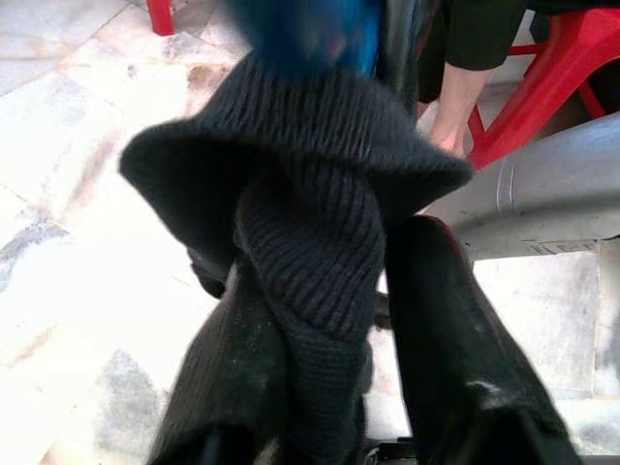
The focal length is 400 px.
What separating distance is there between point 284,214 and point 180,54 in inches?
45.24

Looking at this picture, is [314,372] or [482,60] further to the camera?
[482,60]

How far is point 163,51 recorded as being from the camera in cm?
105.8

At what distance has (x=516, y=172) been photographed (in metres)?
0.309

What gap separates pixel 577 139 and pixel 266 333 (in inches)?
12.24

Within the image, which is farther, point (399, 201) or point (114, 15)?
point (114, 15)

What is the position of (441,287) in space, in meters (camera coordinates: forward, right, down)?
(0.067, 0.022, 0.009)

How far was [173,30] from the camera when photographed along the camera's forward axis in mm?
1086

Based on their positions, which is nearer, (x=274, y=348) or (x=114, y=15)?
(x=274, y=348)

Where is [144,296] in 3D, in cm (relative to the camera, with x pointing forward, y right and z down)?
(82.4, -34.8, 13.6)

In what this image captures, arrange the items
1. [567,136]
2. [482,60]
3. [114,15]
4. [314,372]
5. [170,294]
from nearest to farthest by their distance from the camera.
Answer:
[314,372], [567,136], [482,60], [170,294], [114,15]

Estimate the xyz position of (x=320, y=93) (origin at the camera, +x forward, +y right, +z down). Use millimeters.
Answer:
(62, 1, -22)

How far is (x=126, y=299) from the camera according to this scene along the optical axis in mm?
822

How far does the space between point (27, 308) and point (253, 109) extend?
0.957m

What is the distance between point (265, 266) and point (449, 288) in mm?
31

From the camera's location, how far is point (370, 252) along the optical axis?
6.3cm

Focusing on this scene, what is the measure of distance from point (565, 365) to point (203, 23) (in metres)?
1.236

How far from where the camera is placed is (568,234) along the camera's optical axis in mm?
294

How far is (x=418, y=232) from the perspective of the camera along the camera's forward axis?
79mm

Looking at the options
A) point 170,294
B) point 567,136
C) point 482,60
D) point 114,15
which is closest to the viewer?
point 567,136

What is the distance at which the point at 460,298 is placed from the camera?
0.066m

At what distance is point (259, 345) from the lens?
0.200 feet

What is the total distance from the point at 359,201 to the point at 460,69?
0.731 metres
